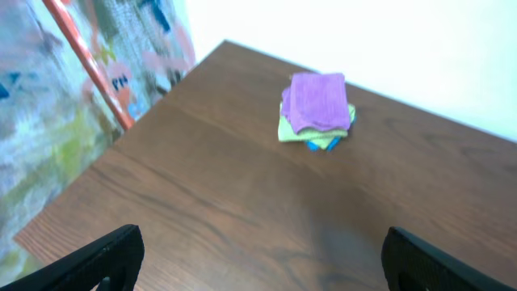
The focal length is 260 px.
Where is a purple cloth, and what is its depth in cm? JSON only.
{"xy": [317, 105], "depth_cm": 62.1}
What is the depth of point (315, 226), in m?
0.562
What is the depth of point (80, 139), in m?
0.870
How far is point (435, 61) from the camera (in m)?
0.693
